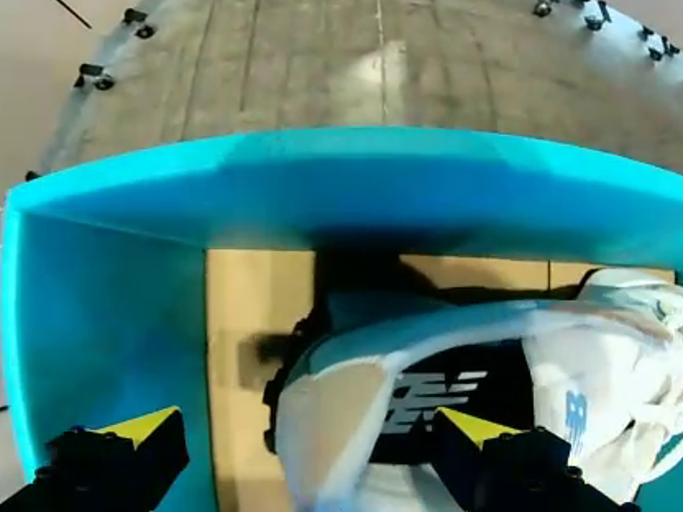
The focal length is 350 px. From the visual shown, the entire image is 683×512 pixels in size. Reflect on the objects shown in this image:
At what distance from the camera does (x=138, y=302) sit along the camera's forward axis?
0.426 feet

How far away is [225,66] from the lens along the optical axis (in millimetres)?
1067

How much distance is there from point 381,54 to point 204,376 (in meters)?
1.168

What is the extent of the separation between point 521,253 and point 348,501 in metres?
0.148

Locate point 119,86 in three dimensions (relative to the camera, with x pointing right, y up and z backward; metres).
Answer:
(-0.890, 0.729, -1.093)

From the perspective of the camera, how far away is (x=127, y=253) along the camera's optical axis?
0.399ft

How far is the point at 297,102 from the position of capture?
1.037 meters

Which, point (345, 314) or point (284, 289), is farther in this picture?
point (284, 289)

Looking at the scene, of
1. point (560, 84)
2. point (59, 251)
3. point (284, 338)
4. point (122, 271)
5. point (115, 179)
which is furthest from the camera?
point (560, 84)

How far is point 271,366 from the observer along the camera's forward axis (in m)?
0.191

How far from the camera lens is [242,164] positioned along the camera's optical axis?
6.2 centimetres

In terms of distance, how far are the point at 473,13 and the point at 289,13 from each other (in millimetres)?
712

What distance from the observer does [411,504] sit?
0.097 metres

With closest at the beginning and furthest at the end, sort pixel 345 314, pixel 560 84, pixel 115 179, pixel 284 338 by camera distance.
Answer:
pixel 115 179 → pixel 345 314 → pixel 284 338 → pixel 560 84

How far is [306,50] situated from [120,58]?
84.5 cm

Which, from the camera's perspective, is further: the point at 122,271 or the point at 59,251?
the point at 122,271

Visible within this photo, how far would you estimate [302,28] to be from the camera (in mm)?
1070

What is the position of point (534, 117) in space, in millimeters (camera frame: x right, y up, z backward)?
(675, 488, -1005)

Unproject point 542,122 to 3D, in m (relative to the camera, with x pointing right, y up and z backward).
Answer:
(0.707, 0.474, -1.003)

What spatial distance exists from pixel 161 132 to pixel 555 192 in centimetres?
126.6

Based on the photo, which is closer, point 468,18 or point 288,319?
point 288,319

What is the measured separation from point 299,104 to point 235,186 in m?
1.076

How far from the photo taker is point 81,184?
0.208ft
